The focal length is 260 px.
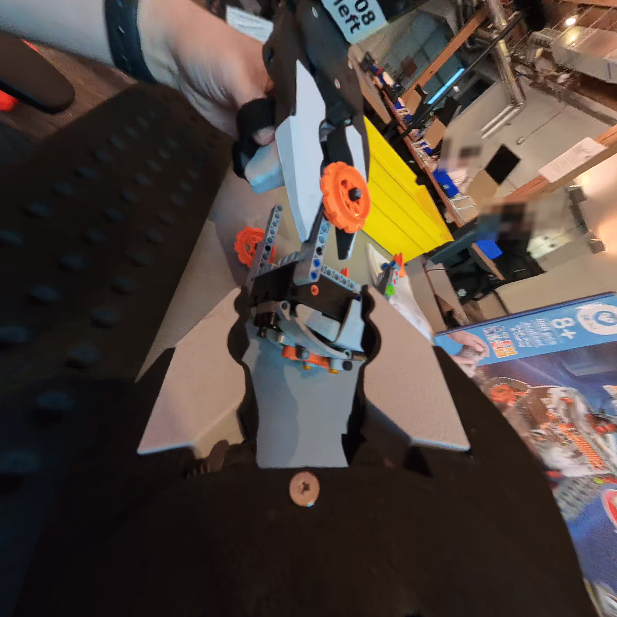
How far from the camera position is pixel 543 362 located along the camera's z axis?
12.98 inches

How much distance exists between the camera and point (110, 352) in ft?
0.405

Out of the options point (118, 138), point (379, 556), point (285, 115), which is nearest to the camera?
point (379, 556)

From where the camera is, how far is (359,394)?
0.074 meters

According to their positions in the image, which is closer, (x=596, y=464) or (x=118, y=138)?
(x=118, y=138)

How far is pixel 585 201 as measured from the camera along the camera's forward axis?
4908 millimetres

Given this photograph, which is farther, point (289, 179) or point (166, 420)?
point (289, 179)

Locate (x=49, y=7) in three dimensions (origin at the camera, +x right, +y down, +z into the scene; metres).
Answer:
(-0.165, -0.192, 0.165)

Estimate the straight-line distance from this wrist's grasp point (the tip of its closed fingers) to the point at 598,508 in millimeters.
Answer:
364

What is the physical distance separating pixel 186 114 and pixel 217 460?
31.6cm

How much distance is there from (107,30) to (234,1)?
2056 mm

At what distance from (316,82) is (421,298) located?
44.5 centimetres

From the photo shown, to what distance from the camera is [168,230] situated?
17.8 cm

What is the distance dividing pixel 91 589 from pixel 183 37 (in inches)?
10.42

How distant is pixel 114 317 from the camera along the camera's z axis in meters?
0.131

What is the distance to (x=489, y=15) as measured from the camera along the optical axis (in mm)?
4571

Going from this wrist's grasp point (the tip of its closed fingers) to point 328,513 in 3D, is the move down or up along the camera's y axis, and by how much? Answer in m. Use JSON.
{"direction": "down", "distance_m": 0.050}

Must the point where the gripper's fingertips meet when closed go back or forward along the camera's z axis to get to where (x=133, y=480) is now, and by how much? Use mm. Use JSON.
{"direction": "back", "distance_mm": 98}

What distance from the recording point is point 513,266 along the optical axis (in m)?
2.601

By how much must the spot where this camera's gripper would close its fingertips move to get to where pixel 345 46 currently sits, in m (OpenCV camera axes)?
(0.029, -0.181, 0.039)

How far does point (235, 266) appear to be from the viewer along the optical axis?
0.756 feet

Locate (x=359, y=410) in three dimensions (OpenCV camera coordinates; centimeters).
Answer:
(1.5, 3.0, 7.7)

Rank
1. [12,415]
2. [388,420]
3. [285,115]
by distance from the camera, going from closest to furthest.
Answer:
[388,420], [12,415], [285,115]

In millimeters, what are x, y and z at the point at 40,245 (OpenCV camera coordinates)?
(-129, -30, 124)

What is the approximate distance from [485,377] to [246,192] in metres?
0.388

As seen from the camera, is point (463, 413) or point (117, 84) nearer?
point (463, 413)

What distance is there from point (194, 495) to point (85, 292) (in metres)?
0.125
